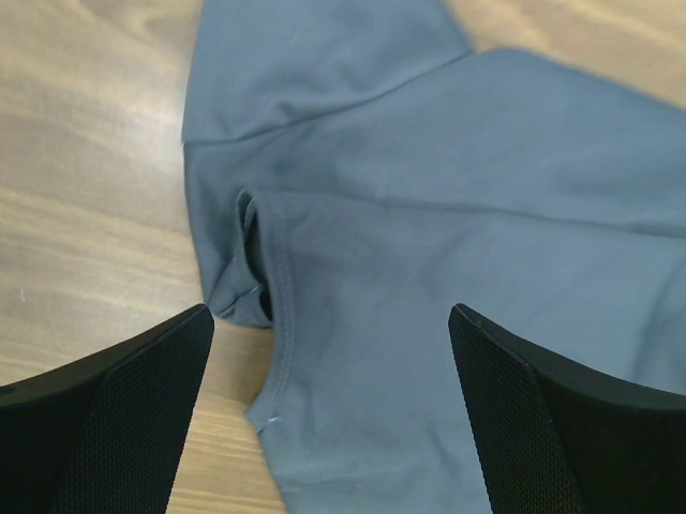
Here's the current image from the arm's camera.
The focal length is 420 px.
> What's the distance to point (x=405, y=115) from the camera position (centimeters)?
Roughly 21 centimeters.
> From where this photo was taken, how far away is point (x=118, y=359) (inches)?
Roughly 4 inches.
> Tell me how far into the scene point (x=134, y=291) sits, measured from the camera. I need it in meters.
Roughly 0.21 meters.
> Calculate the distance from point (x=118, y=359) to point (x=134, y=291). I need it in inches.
Roughly 5 inches.
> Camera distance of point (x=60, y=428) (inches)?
Roughly 3 inches.
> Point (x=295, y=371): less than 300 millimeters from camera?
Yep.
